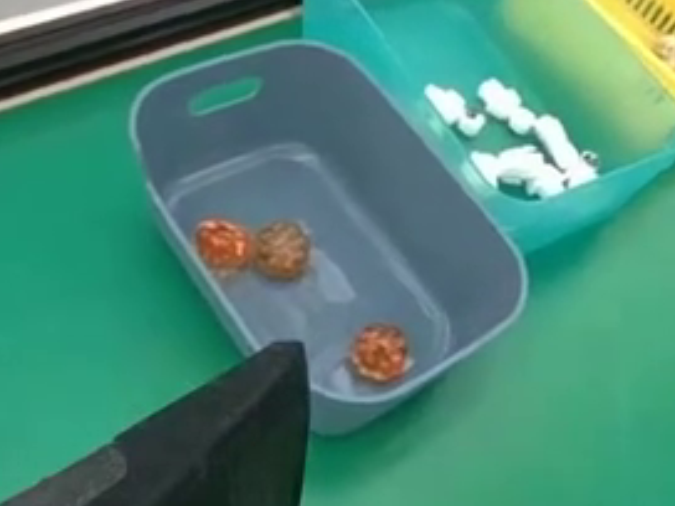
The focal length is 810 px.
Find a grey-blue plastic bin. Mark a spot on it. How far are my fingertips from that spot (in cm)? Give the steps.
Where the fingertips would meet: at (506, 382), depth ≈ 11.0 cm
Grey-blue plastic bin: at (326, 234), depth ≈ 36.4 cm
Forward = object depth − fingertip depth = 36.4 − 11.0 = 25.4 cm
Right of the fingertips ≈ -5.8 cm
Down from the fingertips ≈ -2.2 cm
Total distance = √(forward² + right² + down²) = √(25.4² + (-5.8)² + (-2.2)²) = 26.1 cm
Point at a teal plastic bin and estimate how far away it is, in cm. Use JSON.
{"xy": [485, 35], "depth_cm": 47.9}
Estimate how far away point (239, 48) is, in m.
0.417
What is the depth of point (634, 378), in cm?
38.2
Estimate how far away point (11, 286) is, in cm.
31.3
